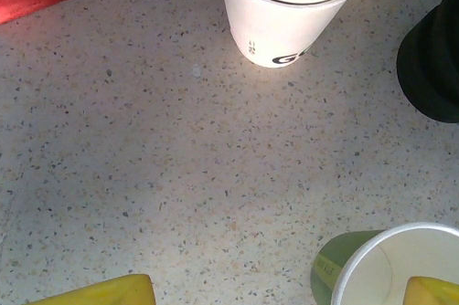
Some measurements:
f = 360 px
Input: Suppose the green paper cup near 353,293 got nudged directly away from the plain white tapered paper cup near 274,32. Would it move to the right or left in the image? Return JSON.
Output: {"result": "right"}
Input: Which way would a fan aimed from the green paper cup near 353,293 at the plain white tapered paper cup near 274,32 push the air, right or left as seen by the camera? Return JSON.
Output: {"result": "left"}
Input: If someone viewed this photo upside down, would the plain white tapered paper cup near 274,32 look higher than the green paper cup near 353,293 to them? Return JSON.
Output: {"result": "no"}
